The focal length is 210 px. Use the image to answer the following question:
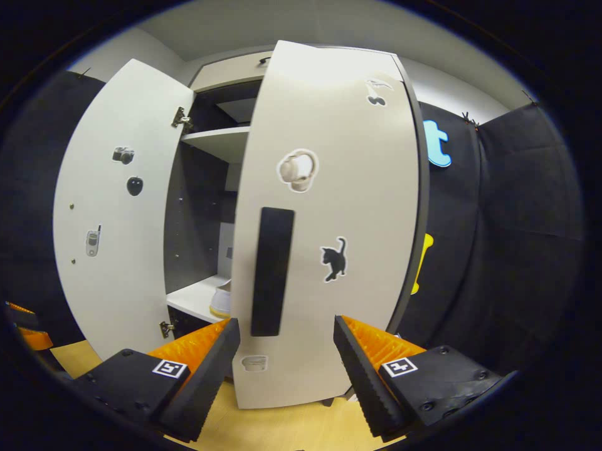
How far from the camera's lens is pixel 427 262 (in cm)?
71.6

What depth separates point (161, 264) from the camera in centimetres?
36.9

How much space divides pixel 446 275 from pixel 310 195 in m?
0.840

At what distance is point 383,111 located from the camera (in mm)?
264

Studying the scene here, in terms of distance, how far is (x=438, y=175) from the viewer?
70.0cm

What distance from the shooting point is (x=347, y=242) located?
26.7 centimetres

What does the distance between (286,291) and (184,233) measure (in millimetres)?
349

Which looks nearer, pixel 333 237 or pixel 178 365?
pixel 178 365

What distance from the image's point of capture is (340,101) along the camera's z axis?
0.253 m

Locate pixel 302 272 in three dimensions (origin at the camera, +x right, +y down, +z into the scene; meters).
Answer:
(0.003, 0.072, 0.262)

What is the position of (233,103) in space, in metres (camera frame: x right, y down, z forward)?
(-0.186, -0.409, 0.457)

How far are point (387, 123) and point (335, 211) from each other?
0.193 metres

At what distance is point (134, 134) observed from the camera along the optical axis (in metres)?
0.238

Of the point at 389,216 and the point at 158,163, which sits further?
the point at 158,163

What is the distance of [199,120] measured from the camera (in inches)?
16.28

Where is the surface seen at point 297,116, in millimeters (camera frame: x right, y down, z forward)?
(-2, -175, 246)

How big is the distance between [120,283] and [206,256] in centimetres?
32.2

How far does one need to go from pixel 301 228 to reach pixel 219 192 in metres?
0.443

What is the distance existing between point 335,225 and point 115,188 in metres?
0.376

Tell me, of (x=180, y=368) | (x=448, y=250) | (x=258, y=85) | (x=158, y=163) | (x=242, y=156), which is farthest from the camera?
(x=448, y=250)

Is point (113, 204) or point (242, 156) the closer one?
point (113, 204)

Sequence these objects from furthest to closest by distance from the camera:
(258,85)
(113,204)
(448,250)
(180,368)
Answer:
1. (448,250)
2. (258,85)
3. (113,204)
4. (180,368)

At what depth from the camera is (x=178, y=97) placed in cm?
30.9
